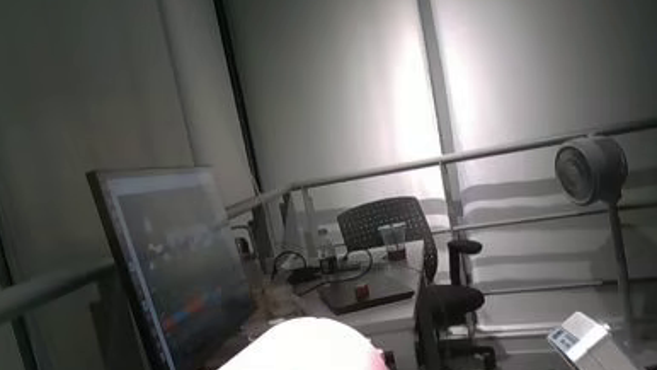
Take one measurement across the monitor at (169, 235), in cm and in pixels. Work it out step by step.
True size ~ 35.6 cm
Opposite edges: (148, 171), (210, 355)
Size in the image = sqrt((210 - 148)**2 + (355 - 171)**2) = 194 px
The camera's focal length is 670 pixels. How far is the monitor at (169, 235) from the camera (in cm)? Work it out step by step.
Depth = focal length * true size / size in the image = 670 * 35.6 / 194 = 122.9 cm
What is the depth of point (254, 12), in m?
3.244
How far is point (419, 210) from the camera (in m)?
3.079
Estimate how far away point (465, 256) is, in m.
3.135
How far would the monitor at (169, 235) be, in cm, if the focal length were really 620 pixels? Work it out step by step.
Depth = focal length * true size / size in the image = 620 * 35.6 / 194 = 113.8 cm
